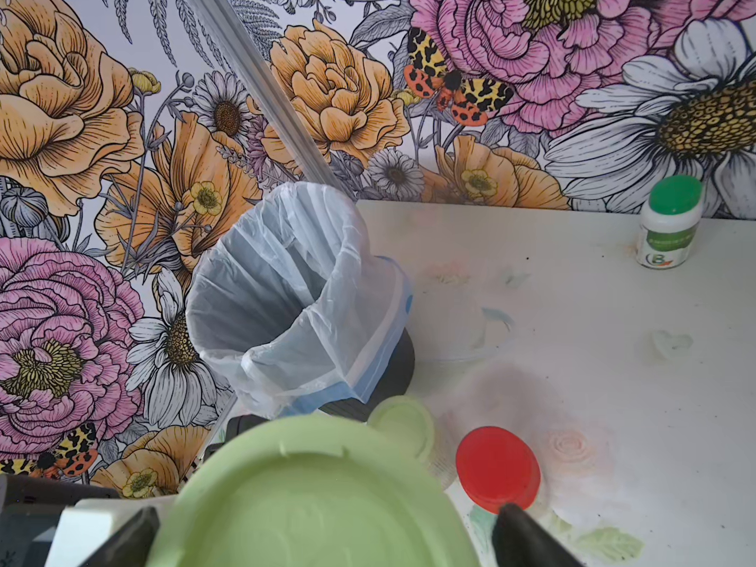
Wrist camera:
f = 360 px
the red lid at (495, 474) distance from fingertips ... 0.28 m
L/R offset to the green lid at (404, 426) ... Right 0.08 m
TCP to the green lid at (404, 426) along tool axis ... 0.23 m
